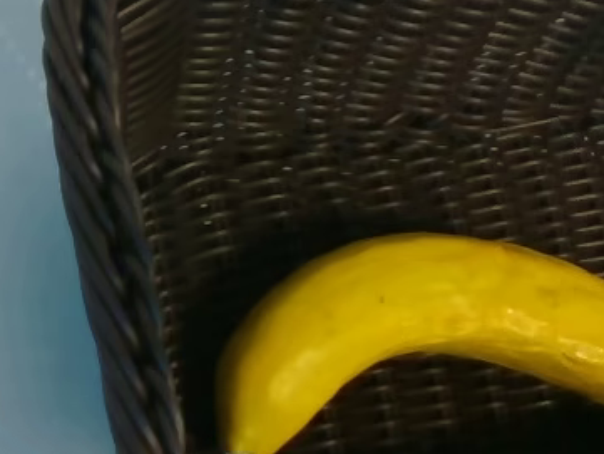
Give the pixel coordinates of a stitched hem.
I can't tell, because I don't see any stitched hem.
Locate the banana with one point.
x=464, y=324
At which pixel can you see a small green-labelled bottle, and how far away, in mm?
I don't see any small green-labelled bottle in this image.
Is pixel x=72, y=283 further back in the scene than pixel x=551, y=190?
No.
What is the depth value of pixel x=228, y=220? Answer in a sentence.
The depth at pixel x=228, y=220 is 194 mm.
